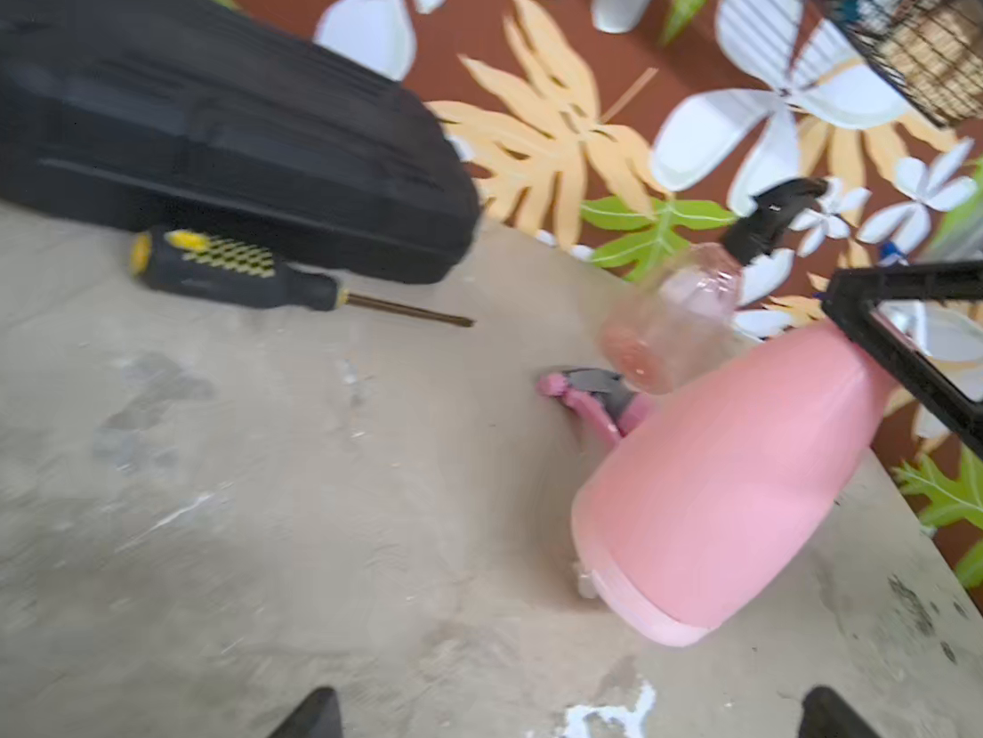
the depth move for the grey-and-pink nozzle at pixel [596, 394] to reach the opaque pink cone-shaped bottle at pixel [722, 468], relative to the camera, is closer
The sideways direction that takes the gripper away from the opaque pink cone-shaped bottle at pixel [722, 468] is left.
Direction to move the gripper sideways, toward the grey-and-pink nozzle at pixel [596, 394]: right.
